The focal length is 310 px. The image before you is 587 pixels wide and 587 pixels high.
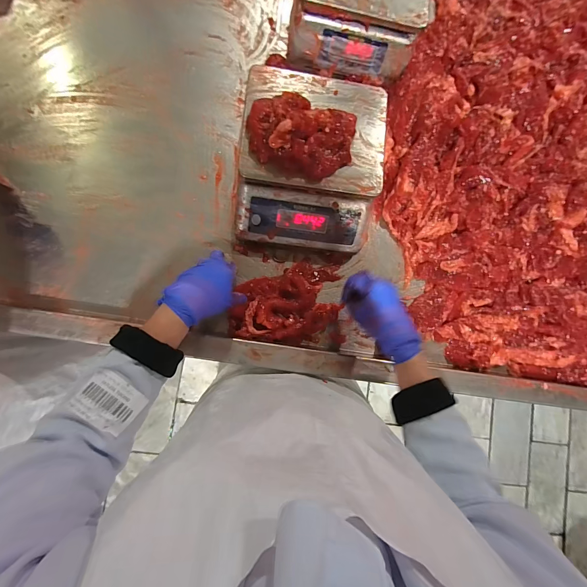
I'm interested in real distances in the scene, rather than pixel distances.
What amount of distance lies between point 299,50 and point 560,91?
46.8cm

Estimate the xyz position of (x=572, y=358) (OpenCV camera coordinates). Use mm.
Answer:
(509, 118, 572)

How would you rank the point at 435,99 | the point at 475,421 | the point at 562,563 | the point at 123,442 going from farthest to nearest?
the point at 475,421, the point at 435,99, the point at 123,442, the point at 562,563

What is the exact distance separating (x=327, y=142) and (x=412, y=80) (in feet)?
0.95

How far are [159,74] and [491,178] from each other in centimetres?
64.6

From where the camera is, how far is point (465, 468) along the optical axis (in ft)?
1.15

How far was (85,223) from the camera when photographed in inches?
21.15

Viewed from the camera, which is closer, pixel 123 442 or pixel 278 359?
pixel 123 442

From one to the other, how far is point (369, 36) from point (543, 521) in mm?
1985

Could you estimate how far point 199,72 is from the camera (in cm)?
59.0

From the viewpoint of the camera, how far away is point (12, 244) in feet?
1.65

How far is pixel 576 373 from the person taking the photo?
57.1 centimetres

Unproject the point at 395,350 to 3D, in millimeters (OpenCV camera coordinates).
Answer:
(133, 73, 407)

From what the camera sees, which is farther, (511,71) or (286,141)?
(511,71)

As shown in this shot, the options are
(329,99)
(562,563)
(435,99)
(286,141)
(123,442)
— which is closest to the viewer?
(562,563)

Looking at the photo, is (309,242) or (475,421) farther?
(475,421)

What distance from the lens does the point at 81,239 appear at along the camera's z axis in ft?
1.75

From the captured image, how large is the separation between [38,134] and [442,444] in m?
0.77

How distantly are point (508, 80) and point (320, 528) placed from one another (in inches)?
30.13

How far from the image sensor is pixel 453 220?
579 millimetres

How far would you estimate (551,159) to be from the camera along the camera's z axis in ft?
1.82

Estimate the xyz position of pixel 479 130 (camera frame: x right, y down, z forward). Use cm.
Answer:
(33.8, -29.8, 57.0)

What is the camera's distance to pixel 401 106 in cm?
59.2
